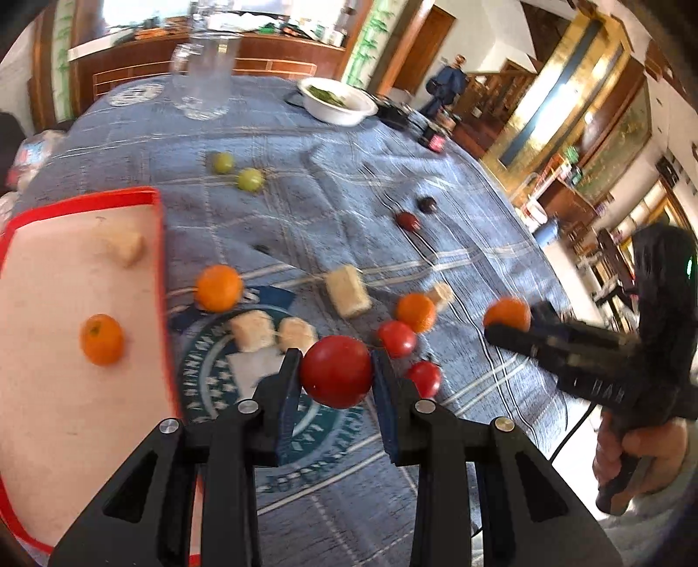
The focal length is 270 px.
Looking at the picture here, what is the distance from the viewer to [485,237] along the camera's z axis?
0.390 meters

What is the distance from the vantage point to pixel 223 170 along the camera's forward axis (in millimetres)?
274

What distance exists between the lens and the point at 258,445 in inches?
2.66

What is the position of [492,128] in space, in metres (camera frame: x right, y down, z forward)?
(1.942, -1.955, 2.476)

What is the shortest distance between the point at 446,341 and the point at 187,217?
0.285 meters

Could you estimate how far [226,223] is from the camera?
0.238 meters

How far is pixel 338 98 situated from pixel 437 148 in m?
0.254

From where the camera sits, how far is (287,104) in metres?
0.445

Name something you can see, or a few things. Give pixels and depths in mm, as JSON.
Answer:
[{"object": "red tray", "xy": [159, 244], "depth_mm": 177}, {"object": "tomato", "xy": [336, 371], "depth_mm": 106}]

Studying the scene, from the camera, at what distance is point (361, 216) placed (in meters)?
0.293

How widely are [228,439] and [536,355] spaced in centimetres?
16.1

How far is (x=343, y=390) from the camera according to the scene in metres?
0.105

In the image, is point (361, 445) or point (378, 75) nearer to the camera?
point (361, 445)

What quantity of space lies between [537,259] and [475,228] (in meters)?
0.163

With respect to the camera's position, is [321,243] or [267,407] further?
[321,243]

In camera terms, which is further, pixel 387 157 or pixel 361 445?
pixel 387 157

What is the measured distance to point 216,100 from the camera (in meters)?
0.328

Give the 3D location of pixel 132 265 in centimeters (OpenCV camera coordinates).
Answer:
(-17.3, -1.8, 18.2)
